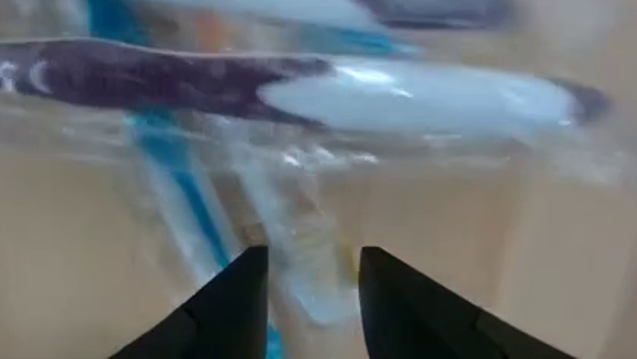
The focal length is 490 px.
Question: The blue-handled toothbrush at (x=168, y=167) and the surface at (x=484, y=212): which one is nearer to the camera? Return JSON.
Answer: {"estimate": "blue-handled toothbrush at (x=168, y=167)"}

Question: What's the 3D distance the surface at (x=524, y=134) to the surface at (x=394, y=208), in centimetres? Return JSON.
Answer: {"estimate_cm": 3.7}

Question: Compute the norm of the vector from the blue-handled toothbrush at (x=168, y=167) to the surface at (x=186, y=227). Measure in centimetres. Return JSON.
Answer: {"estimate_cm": 1.5}

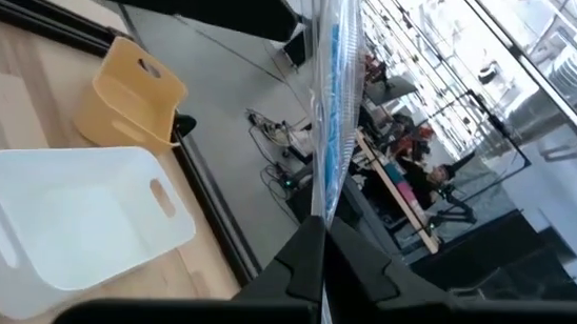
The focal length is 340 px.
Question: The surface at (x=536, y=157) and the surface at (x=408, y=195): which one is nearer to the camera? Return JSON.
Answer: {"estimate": "surface at (x=408, y=195)"}

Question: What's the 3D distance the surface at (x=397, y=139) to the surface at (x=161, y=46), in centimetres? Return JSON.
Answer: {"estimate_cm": 245.9}

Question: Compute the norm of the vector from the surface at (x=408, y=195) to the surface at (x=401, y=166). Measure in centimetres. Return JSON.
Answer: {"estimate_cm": 44.1}

